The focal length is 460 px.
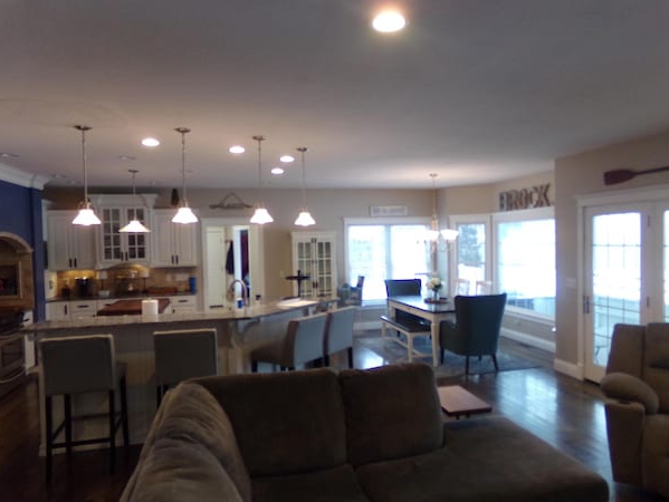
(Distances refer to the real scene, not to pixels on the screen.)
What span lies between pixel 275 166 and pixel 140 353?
282 centimetres

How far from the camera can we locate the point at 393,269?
346 inches

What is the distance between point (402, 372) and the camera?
2.75 meters

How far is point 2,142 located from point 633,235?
6145mm

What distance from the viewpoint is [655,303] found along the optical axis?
4.49 meters

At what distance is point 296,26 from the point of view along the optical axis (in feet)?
6.86

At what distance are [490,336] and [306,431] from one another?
12.2 ft

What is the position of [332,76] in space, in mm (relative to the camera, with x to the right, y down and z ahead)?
(-13, -1031, 2723)

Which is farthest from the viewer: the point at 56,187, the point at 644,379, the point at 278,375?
the point at 56,187

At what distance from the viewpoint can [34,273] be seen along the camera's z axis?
6.27 m

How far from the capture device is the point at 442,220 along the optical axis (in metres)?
8.60

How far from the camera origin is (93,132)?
388 centimetres

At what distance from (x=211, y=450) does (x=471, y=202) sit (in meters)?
7.17

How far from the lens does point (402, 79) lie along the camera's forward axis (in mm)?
2794

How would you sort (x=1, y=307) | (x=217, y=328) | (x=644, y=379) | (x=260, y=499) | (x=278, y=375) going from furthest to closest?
(x=1, y=307) → (x=217, y=328) → (x=644, y=379) → (x=278, y=375) → (x=260, y=499)

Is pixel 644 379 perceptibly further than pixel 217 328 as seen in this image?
No

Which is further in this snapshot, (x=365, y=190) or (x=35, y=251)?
(x=365, y=190)

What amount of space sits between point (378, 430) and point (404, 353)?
4.18 metres

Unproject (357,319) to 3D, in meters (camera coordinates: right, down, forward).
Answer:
(0.44, 1.27, 8.52)

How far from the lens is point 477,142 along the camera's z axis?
4580 millimetres

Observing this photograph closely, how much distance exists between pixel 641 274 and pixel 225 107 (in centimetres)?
429

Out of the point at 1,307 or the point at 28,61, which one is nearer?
the point at 28,61

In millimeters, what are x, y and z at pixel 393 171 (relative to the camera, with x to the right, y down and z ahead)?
(823, -1108, 6388)
